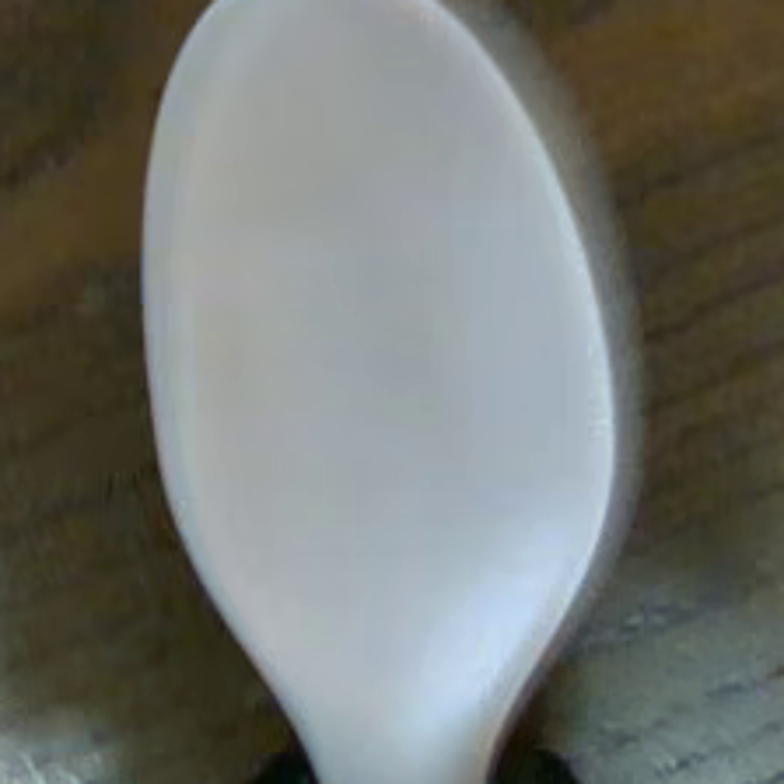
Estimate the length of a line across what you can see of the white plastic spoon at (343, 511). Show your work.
Real size: about 3.4 cm
Opposite edges: (179, 526), (622, 488)
Size in the image = sqrt((622 - 179)^2 + (526 - 488)^2) = 445 px
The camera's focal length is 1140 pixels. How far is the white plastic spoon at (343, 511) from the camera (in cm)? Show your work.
Distance from the camera = focal length * real size / size in the image = 1140 * 3.4 / 445 = 8.7 cm
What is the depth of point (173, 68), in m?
0.083
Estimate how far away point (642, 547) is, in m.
0.091
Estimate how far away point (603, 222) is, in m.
0.084
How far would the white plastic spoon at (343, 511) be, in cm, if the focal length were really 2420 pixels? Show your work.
Distance from the camera = focal length * real size / size in the image = 2420 * 3.4 / 445 = 18.5 cm
